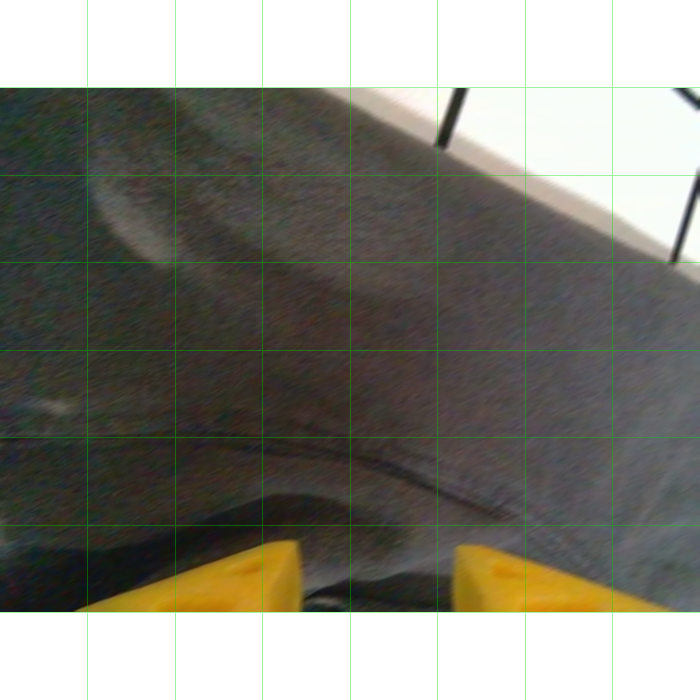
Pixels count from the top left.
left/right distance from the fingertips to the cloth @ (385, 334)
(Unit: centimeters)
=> 0.2 centimeters right
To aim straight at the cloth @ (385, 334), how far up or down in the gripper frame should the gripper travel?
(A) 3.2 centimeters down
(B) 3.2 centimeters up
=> B
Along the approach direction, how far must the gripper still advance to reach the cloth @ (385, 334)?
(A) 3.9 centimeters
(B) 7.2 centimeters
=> A
